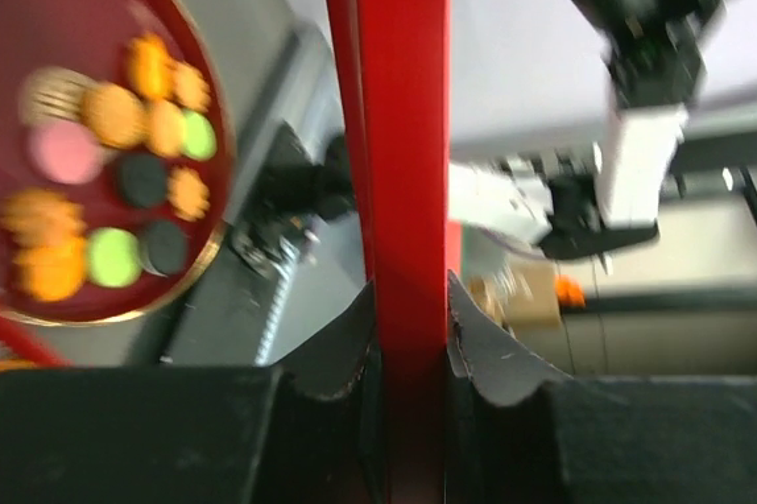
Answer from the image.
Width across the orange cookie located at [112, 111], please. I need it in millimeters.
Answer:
About 48 mm.
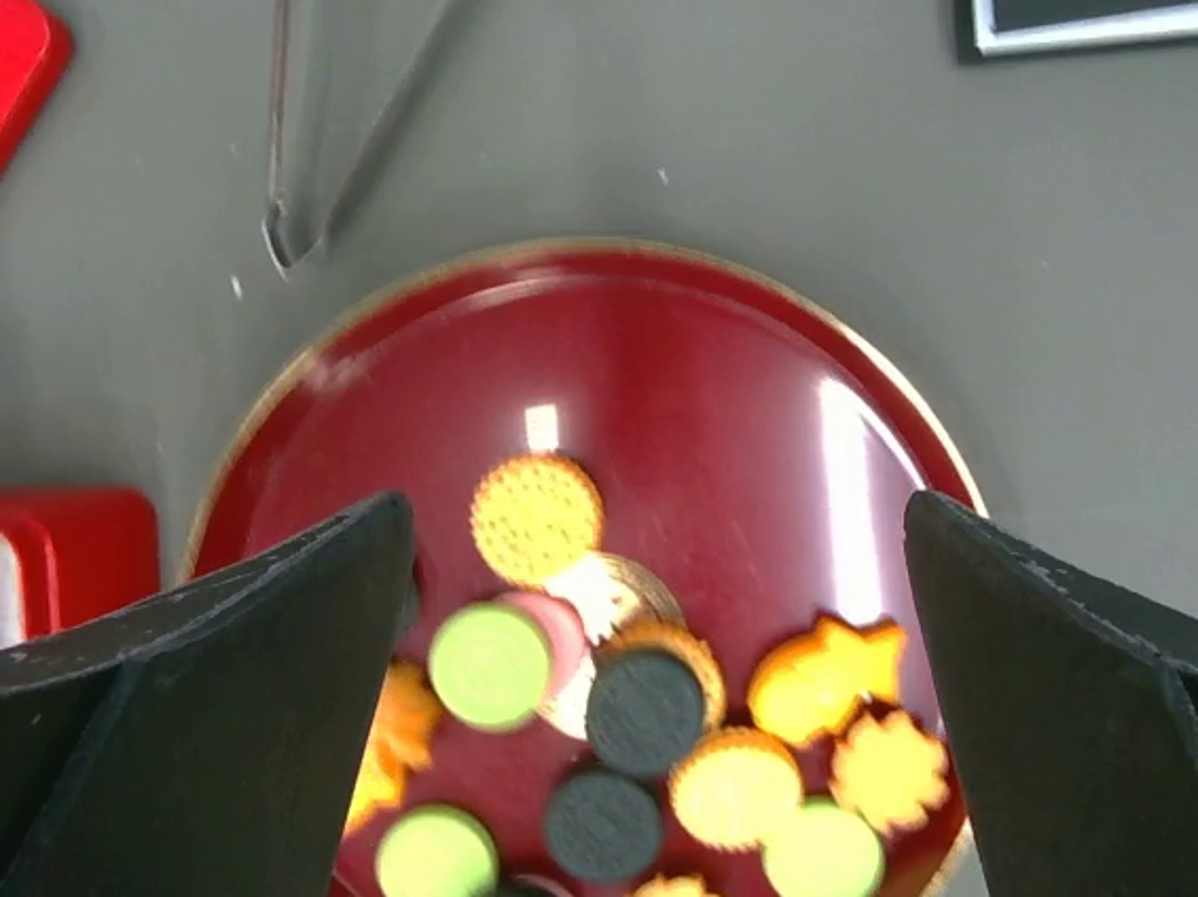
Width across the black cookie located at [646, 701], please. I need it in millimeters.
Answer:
About 42 mm.
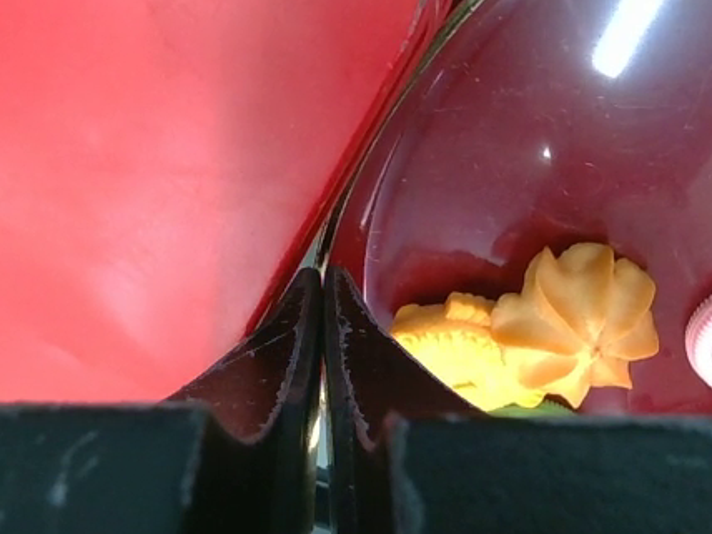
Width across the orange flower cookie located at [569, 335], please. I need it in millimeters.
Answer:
About 41 mm.
